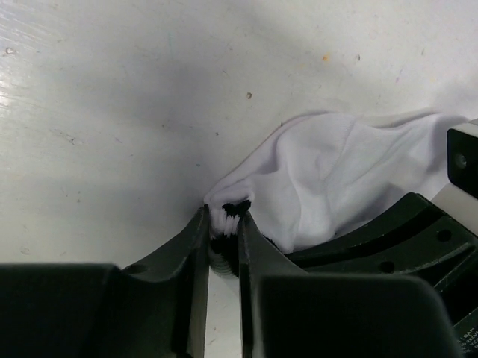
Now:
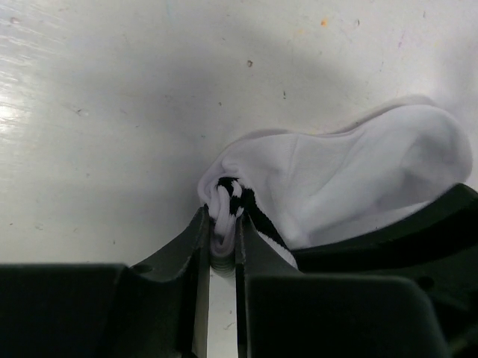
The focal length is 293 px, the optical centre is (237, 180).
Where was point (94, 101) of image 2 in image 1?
[89, 130]
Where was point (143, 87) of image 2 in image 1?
[140, 117]
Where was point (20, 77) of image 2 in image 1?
[13, 106]
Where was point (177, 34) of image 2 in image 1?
[178, 66]
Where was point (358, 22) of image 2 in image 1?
[358, 57]
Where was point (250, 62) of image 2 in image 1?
[250, 94]
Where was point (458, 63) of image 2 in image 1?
[452, 97]
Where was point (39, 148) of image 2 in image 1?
[29, 176]
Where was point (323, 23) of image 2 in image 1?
[324, 58]
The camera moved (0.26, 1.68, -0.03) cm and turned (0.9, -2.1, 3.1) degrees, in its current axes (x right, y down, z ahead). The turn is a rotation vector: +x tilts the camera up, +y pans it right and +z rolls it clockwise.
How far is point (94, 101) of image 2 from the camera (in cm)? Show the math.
In image 1: (89, 130)
Lens distortion: small
Without the rotation = (89, 130) rotated by (-0.9, 2.1, -3.1) degrees = (100, 143)
Parallax in y = 143 - 101 = 42 px
Pixels from centre = 143 - 180 = -37 px
Depth = (focal length · move down - pixels from centre · move ahead) / parallax = (293 · 1.68 - (-37) · (-0.03)) / 42 = (492.24 - 1.11) / 42 = 491.13 / 42 = 11.7 cm
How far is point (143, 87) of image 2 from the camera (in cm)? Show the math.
In image 1: (140, 117)
Lens distortion: small
Without the rotation = (140, 117) rotated by (-0.9, 2.1, -3.1) degrees = (149, 127)
Parallax in y = 127 - 87 = 40 px
Pixels from centre = 127 - 180 = -53 px
Depth = (focal length · move down - pixels from centre · move ahead) / parallax = (293 · 1.68 - (-53) · (-0.03)) / 40 = (492.24 - 1.59) / 40 = 490.65 / 40 = 12.3 cm
